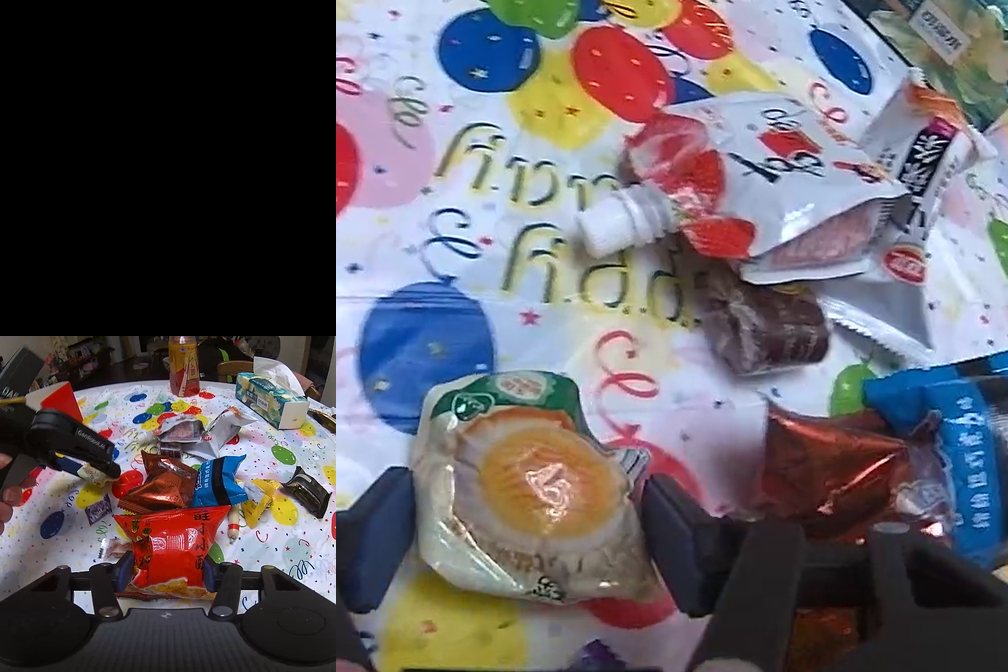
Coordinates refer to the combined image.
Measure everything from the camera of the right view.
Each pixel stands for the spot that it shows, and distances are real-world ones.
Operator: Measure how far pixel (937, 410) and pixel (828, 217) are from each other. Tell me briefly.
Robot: Estimated: 7.5 cm.
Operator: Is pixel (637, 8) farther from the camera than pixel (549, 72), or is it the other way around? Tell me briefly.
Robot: The more distant is pixel (637, 8).
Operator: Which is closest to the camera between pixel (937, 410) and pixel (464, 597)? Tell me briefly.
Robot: That would be pixel (464, 597).
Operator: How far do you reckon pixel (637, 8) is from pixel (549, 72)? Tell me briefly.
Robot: Somewhere around 7.2 cm.
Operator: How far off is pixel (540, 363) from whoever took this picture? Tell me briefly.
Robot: It's 18.9 cm away.
